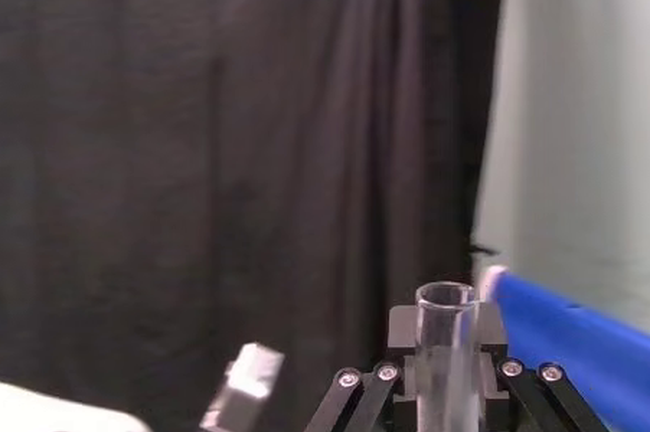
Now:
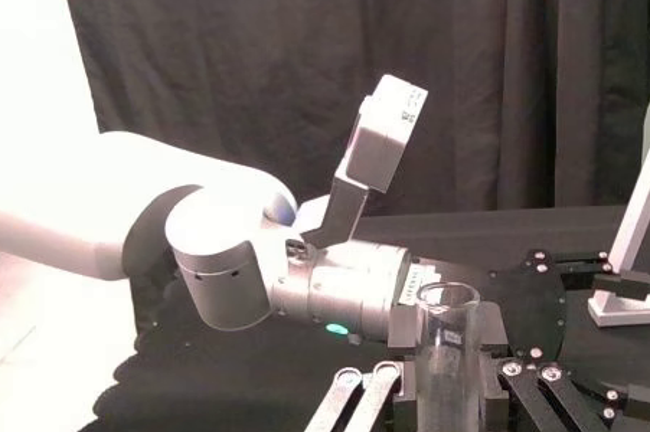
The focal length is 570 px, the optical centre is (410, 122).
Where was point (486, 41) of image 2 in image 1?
[328, 258]
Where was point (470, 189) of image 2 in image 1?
[308, 404]
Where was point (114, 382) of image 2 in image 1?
out of view
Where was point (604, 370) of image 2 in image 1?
out of view
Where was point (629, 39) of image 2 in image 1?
[445, 266]
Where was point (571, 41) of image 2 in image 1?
[399, 266]
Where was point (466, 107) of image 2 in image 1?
[307, 320]
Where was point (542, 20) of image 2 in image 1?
[376, 244]
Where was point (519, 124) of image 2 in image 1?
[355, 338]
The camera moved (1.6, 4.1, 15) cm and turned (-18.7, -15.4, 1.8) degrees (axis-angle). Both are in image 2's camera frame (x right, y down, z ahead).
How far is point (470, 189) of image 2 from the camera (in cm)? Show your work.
In image 1: (308, 404)
Lens distortion: small
Corrected for the turn = (308, 404) rotated by (18.7, 15.4, -1.8) degrees = (471, 196)
Disparity in y = 196 - 189 = 7 px, too small to triangulate
Estimated depth: about 117.7 cm
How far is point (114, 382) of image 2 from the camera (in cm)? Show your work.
In image 1: out of view, so can't triangulate
Estimated depth: about 45.1 cm
